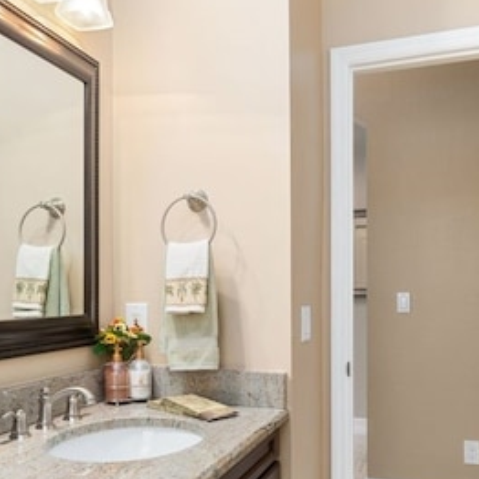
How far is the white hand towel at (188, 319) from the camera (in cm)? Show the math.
Edges: (188, 242), (192, 371)
True size ~ 38.0 cm
Size in the image = sqrt((192 - 188)**2 + (371 - 242)**2) = 129 px
Focal length ~ 580 px
Depth = focal length * true size / size in the image = 580 * 38.0 / 129 = 170.9 cm
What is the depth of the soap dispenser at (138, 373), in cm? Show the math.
Edges: (139, 345), (141, 402)
True size ~ 17.2 cm
Size in the image = sqrt((141 - 139)**2 + (402 - 345)**2) = 57 px
Depth = focal length * true size / size in the image = 580 * 17.2 / 57 = 175.0 cm
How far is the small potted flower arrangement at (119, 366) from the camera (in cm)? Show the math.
Edges: (121, 317), (120, 404)
True size ~ 26.5 cm
Size in the image = sqrt((121 - 120)**2 + (404 - 317)**2) = 87 px
Depth = focal length * true size / size in the image = 580 * 26.5 / 87 = 176.7 cm
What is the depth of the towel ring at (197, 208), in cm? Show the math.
Edges: (159, 220), (218, 220)
True size ~ 18.0 cm
Size in the image = 218 - 159 = 59 px
Depth = focal length * true size / size in the image = 580 * 18.0 / 59 = 176.9 cm
